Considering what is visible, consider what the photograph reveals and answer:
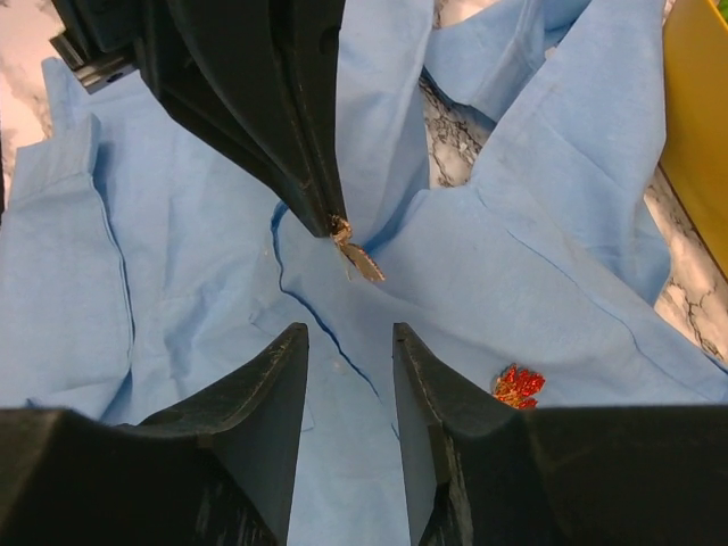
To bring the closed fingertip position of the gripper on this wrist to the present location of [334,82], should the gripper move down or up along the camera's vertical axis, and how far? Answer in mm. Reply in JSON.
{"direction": "up", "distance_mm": 79}

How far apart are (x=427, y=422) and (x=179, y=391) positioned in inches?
11.59

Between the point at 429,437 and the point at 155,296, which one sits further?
the point at 155,296

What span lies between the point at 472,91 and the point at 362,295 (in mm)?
185

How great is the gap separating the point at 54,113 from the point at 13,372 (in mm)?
241

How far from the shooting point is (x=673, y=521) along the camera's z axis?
0.029 meters

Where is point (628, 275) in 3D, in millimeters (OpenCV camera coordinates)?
(173, 0, 294)

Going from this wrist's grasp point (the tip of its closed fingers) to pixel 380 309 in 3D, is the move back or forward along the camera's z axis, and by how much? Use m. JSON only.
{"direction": "forward", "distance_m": 0.153}

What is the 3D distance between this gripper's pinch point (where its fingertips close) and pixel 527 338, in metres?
0.165

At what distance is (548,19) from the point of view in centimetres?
34.9

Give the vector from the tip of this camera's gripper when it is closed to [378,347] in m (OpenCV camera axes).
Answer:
(0.014, 0.030, 0.159)

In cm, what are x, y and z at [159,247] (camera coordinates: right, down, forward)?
(-16.6, -2.2, 35.7)

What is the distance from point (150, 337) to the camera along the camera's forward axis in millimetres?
332

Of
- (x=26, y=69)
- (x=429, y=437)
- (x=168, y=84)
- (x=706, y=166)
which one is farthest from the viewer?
(x=26, y=69)

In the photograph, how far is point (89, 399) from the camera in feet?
1.034

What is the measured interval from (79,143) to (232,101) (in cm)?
35.2

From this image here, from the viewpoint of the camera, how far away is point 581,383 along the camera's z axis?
279 mm

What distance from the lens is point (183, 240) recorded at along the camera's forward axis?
0.357m

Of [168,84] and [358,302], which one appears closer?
[168,84]

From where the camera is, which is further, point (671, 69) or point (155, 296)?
point (155, 296)

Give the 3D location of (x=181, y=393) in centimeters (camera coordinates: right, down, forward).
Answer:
(-13.3, 8.5, 31.9)

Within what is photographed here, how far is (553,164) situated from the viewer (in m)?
0.313

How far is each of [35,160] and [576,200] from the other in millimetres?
457

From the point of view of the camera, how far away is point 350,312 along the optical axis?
0.315 meters

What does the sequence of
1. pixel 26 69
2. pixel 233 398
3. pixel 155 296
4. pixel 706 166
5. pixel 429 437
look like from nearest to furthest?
pixel 429 437 → pixel 233 398 → pixel 706 166 → pixel 155 296 → pixel 26 69

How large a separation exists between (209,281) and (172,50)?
238 mm

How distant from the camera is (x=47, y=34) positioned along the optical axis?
458mm
